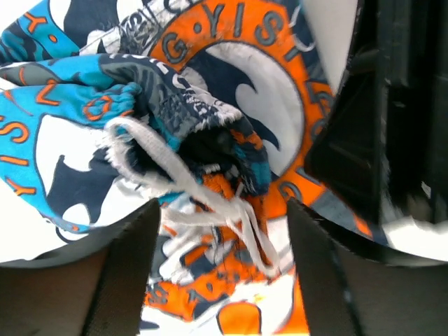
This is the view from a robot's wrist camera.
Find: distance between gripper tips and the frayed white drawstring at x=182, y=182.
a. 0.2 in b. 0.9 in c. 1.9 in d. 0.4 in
b. 0.9 in
